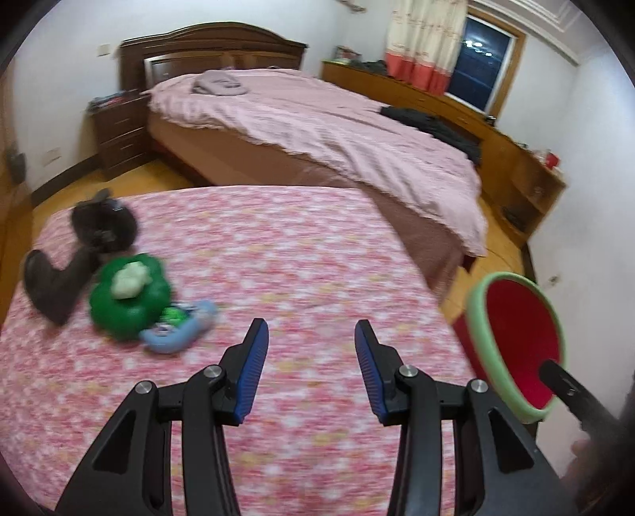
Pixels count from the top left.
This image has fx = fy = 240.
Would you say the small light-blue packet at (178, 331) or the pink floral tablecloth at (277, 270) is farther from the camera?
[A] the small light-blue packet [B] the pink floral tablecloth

B

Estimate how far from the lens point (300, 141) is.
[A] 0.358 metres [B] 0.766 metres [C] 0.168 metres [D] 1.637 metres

B

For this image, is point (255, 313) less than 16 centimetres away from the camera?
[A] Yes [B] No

B

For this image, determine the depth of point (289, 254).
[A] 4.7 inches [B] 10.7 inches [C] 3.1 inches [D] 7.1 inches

B

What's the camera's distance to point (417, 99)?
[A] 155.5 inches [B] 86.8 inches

B

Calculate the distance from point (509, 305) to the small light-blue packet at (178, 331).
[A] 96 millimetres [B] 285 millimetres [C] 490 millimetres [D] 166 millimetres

C

